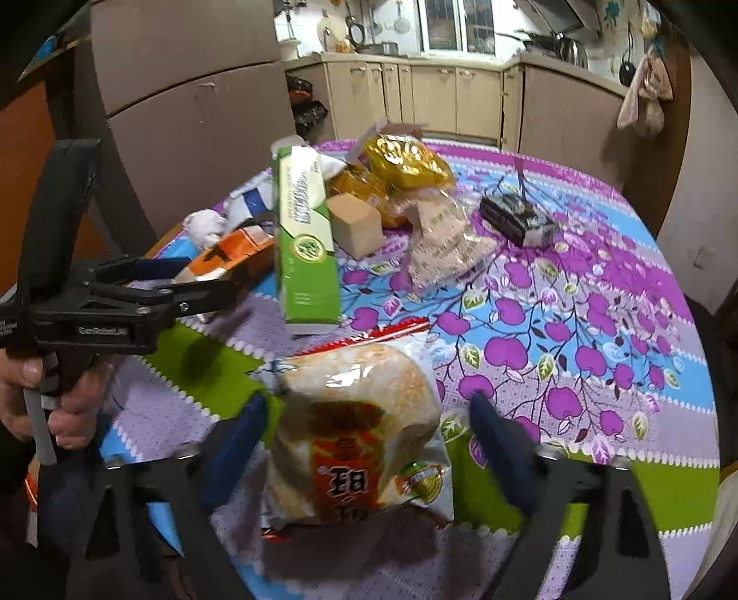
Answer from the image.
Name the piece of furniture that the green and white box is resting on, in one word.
Table
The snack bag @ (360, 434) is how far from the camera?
~8.8 cm
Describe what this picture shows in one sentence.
Gripper jaws reach toward a packaged snack in a clear and red wrapper, with other packages and a small block behind it on a colourful floral cloth, while a hand holds another black gripper at the left and kitchen cabinets stand in the background.
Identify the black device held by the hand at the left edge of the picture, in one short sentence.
It is a hand-held gripper.
